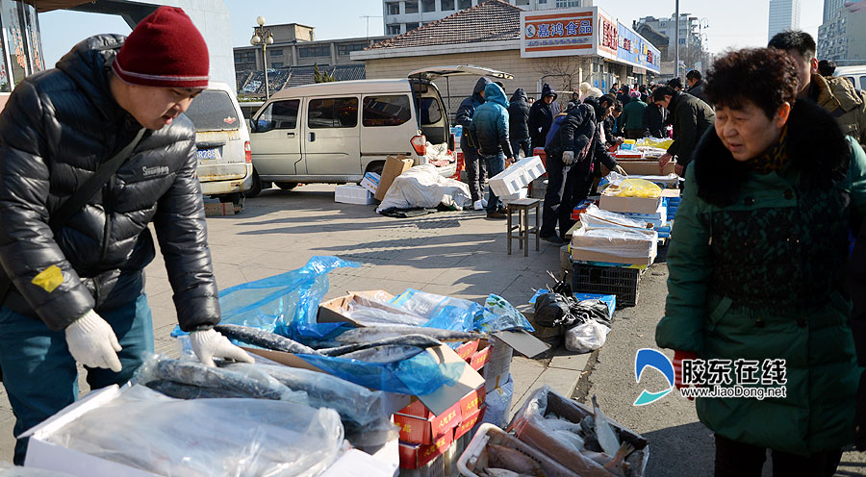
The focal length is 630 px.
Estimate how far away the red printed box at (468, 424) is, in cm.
257.4
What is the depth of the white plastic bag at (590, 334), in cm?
462.1
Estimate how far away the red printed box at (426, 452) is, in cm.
233.4
